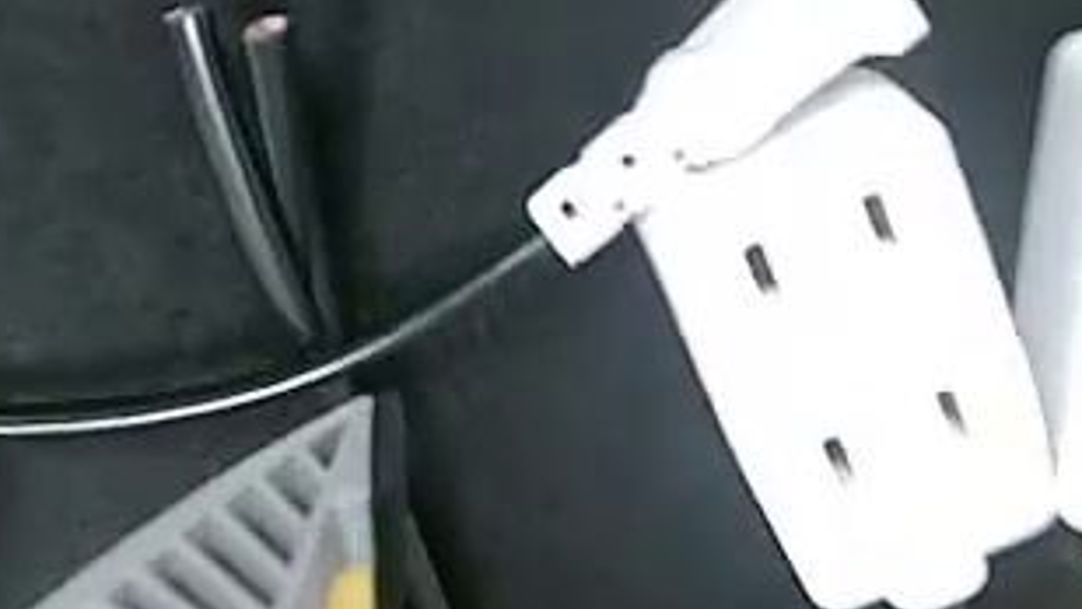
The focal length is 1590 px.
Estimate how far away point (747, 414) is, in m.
0.153
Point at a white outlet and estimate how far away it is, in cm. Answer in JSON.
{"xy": [828, 267], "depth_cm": 14.7}
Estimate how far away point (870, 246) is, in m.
0.147
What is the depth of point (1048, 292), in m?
0.160
